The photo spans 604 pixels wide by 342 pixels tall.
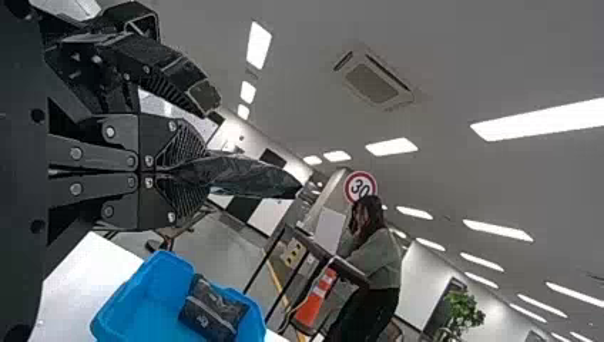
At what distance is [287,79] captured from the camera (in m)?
4.47

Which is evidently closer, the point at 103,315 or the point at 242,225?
the point at 103,315

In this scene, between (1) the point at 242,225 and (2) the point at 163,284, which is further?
(1) the point at 242,225

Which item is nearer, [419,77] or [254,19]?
[419,77]

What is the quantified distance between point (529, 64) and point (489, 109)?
64.0 cm

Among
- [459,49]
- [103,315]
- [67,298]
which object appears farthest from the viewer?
[459,49]

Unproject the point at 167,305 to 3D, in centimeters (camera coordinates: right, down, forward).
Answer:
(-25.7, 25.2, 56.9)

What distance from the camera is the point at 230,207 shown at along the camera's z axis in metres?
7.13

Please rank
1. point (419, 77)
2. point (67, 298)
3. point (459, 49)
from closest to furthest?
point (67, 298) → point (459, 49) → point (419, 77)

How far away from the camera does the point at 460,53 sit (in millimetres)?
2359

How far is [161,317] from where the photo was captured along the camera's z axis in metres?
0.53

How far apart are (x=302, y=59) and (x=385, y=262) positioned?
264.6 cm

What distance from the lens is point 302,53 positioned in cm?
363.4

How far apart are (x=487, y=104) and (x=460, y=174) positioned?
5.046 feet

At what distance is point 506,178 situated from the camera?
11.475 ft

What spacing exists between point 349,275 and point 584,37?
1.93 meters

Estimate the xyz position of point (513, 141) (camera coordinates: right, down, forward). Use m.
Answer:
(1.959, -0.265, 2.900)

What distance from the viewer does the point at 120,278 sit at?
57.4 centimetres

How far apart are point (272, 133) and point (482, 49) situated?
17.996 feet

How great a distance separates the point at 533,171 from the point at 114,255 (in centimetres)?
366.6

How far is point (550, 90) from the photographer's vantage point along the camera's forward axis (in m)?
2.18

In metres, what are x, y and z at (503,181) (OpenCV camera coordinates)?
(2.287, 0.138, 3.560)

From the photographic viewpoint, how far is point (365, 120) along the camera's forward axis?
4.22m
